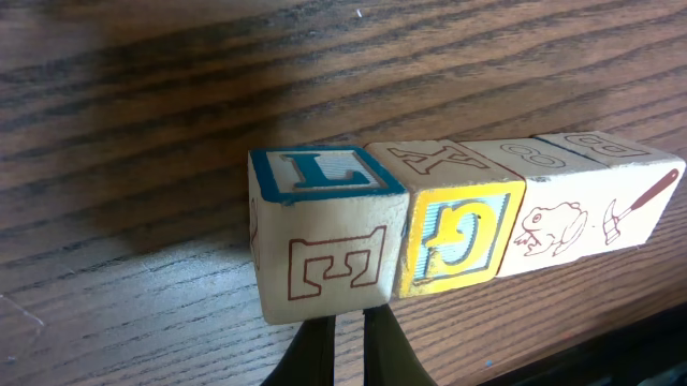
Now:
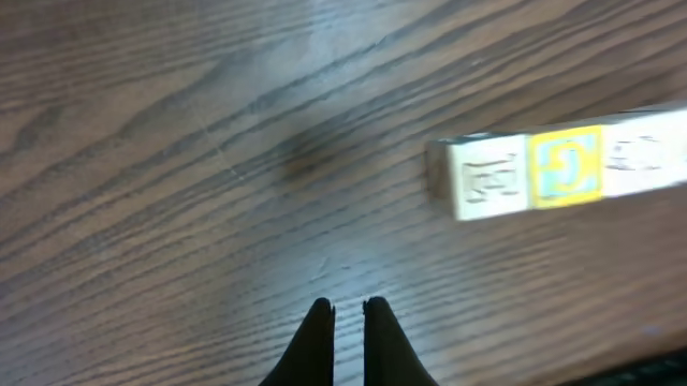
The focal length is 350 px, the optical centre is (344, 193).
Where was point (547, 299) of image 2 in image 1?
hidden
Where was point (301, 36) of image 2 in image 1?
out of view
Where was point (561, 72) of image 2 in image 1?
[488, 61]
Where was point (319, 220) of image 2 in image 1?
[19, 266]
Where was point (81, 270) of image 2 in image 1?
out of view
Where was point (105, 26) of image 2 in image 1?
out of view
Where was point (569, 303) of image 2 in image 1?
[420, 349]
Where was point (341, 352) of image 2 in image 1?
out of view
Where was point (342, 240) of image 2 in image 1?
[80, 297]
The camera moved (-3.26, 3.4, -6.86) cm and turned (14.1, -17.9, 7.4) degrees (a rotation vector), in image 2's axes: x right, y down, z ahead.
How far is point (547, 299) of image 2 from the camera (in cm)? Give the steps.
Same point in image 1: hidden, so can't triangulate
Depth by eye ≈ 17.7 cm
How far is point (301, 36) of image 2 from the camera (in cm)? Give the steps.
Same point in image 1: out of view, so can't triangulate
Depth by eye ≈ 14.4 cm
